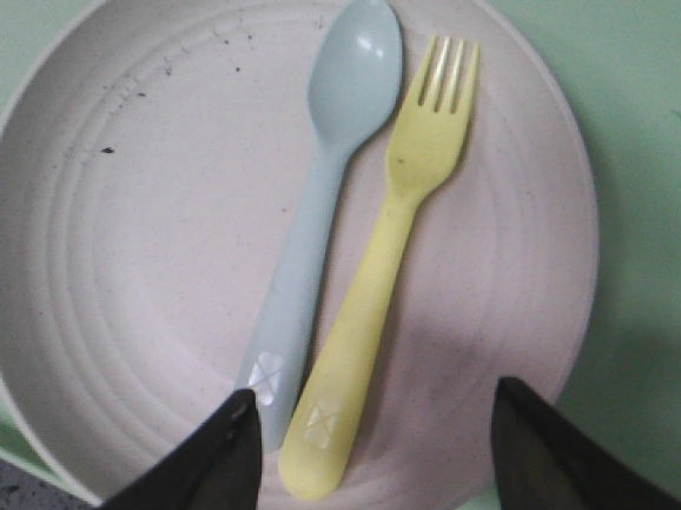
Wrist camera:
Is the yellow fork at column 430, row 128 on the left or right of the gripper as seen in the photo? right
What move in the gripper's own frame would carry the fingertips to the pale blue spoon at column 355, row 83 (m)? Digits only. Use signs: + is right and up and forward. -0.010, 0.060, 0.115
what sideways move puts the gripper in line with the plate at column 156, row 144 (m)? Digits only. Use signs: + is right. -0.082
To center the gripper's aim on the yellow fork at column 430, row 128, which vertical direction in the camera picture? up
The yellow fork at column 430, row 128 — how far ahead of the fingertips along the approach axis (m)? Digits only. 0.108
Give the vertical distance between the gripper's pointing direction and the plate at column 156, row 144 in the hand-mounted camera view. (in m) Digits only. Count up as positive. 0.039
